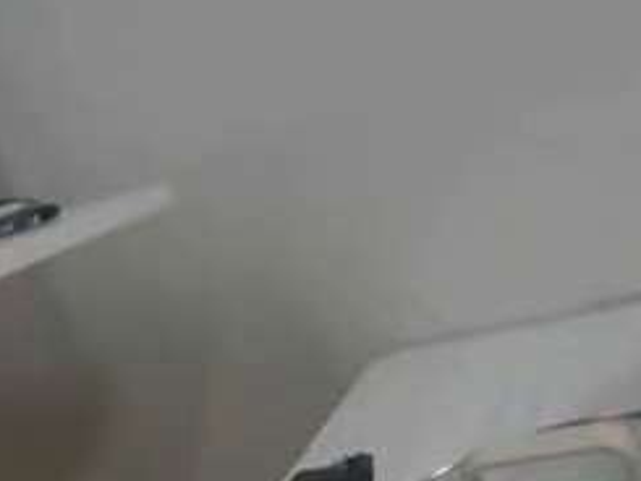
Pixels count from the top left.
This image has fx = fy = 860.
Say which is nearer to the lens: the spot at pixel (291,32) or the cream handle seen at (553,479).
Going with the cream handle seen at (553,479).

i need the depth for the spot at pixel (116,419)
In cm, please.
Estimated at 94.2 centimetres.

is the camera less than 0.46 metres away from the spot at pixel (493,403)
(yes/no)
No.

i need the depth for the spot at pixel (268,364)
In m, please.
0.861 metres.

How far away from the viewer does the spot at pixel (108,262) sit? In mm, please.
Roughly 895 millimetres from the viewpoint.

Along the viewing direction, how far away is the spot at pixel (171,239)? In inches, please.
I'd say 33.9 inches.

